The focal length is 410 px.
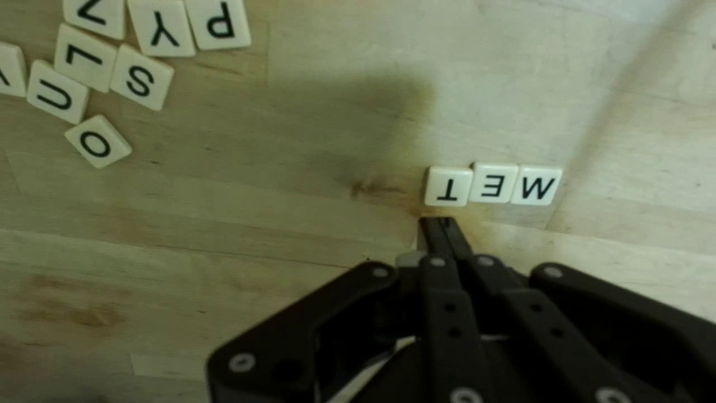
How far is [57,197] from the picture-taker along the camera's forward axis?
18.7 cm

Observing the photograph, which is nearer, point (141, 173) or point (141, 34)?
point (141, 34)

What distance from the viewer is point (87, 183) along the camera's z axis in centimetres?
18.2

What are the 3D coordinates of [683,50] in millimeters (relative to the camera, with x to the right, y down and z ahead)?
(115, -55, 147)

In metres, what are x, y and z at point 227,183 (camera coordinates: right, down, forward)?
(-0.059, -0.009, 0.182)

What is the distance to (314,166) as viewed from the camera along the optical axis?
0.580ft

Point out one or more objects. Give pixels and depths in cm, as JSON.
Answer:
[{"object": "rusty stain", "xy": [377, 188], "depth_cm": 18.3}]

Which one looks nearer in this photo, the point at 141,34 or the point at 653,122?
the point at 141,34

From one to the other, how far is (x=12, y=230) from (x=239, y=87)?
14.1 centimetres

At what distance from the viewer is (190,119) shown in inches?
6.46

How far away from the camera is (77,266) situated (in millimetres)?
213

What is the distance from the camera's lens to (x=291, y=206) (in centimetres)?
18.9

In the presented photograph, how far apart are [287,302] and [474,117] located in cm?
14.0

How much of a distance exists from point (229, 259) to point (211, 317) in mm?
48

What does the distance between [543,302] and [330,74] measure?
4.16 inches

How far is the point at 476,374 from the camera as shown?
0.242 feet

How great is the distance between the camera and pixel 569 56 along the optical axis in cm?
14.9

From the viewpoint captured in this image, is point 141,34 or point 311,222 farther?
point 311,222
